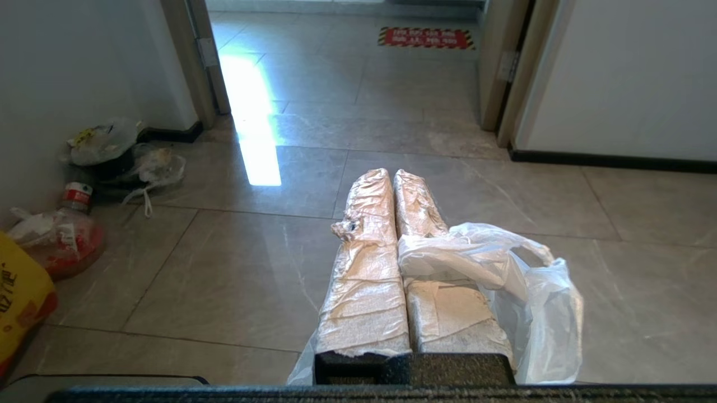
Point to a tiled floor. (224, 268)
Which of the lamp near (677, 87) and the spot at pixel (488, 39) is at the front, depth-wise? not found
